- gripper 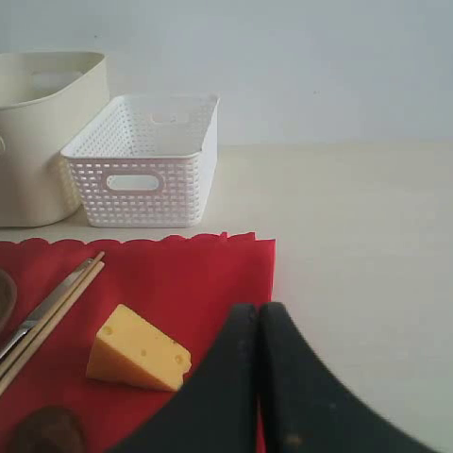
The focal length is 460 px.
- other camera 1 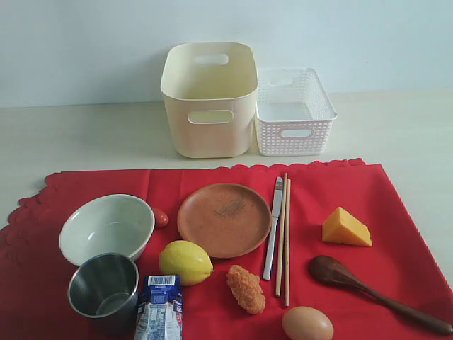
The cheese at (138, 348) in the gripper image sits 327 millimetres from the camera.
